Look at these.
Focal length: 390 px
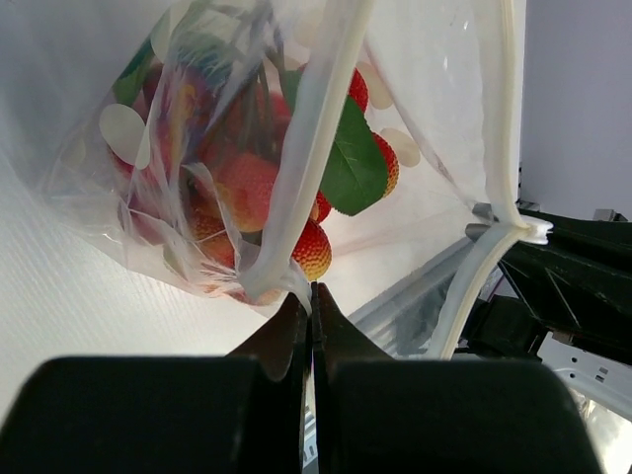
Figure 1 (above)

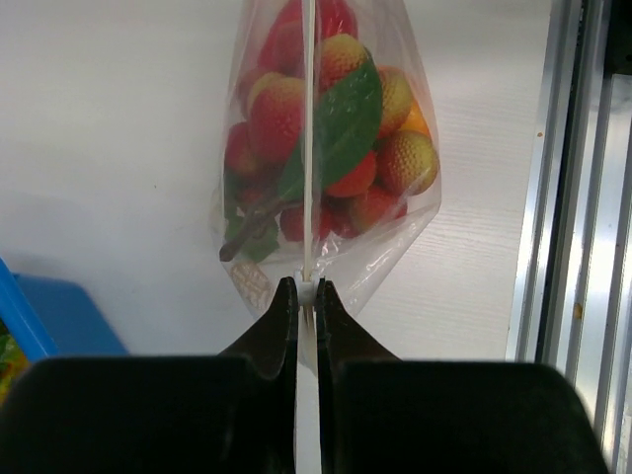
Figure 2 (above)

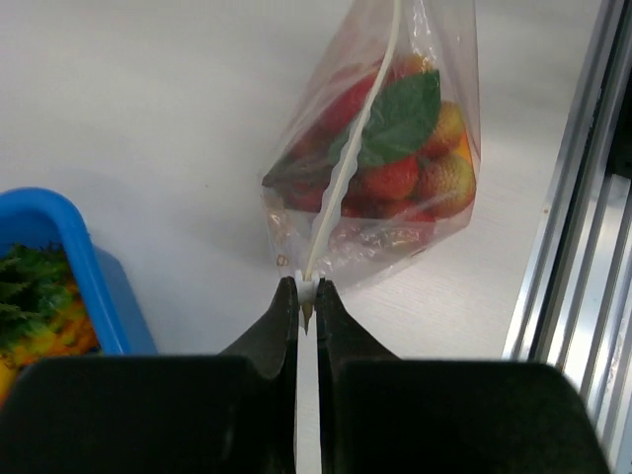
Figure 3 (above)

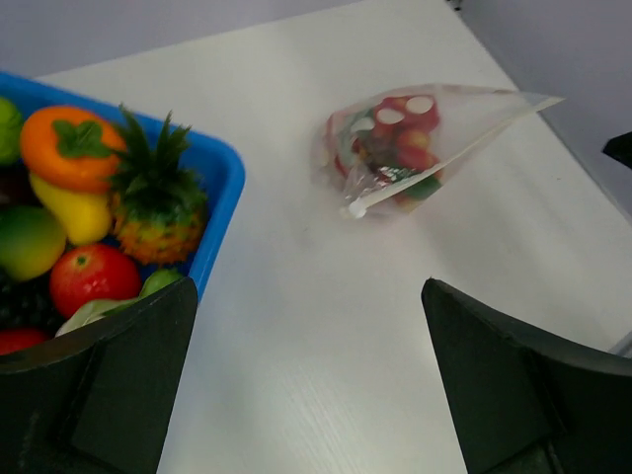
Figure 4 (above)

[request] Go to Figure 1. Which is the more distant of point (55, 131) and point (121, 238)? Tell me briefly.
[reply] Point (121, 238).
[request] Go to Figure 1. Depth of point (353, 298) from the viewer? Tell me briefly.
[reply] 47.9 cm, roughly.
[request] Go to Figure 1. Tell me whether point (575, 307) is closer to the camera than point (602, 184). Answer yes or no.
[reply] yes
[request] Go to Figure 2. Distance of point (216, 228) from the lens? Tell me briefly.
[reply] Looks like 36.1 cm.
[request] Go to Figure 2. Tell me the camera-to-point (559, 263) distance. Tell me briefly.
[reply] It's 35.0 cm away.
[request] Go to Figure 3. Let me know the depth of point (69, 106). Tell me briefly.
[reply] Maybe 42.5 cm.
